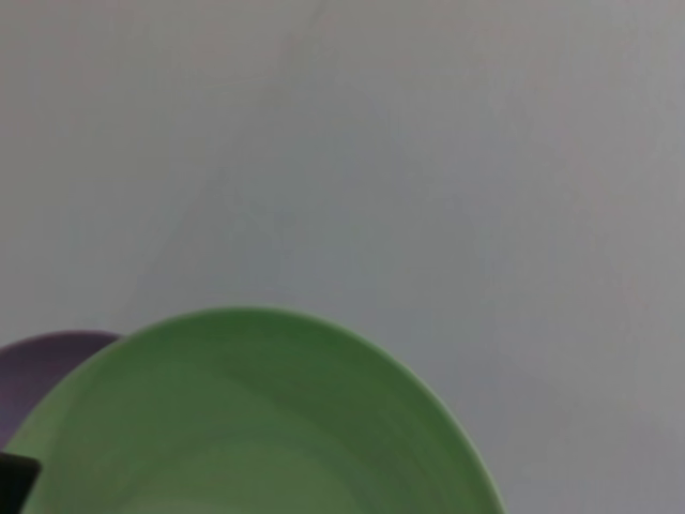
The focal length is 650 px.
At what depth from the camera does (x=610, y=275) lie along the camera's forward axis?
52.4 cm

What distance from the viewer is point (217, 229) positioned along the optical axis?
561 mm

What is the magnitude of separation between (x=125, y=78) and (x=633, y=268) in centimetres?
47.0

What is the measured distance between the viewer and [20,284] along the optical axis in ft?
1.810

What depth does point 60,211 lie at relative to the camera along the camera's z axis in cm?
56.7

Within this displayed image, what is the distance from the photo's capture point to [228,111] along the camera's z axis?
1.934ft

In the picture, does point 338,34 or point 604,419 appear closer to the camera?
point 604,419

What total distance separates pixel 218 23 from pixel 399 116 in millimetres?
194

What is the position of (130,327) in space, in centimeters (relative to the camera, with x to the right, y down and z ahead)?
(-18.4, 5.7, 54.4)

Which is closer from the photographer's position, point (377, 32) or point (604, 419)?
point (604, 419)

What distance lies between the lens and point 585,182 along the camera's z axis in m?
0.548

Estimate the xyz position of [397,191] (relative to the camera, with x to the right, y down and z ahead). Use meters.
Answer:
(0.042, -0.059, 0.563)

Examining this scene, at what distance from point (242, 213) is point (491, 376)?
0.250 metres

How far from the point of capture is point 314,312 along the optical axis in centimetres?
54.1

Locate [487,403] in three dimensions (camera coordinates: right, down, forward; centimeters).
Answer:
(10.8, 11.3, 51.0)

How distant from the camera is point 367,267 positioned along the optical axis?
0.548 metres

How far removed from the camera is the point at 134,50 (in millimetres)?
604

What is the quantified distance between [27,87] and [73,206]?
4.94 inches

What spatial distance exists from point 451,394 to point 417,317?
0.219ft

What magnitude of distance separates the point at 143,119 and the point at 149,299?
16.5 centimetres
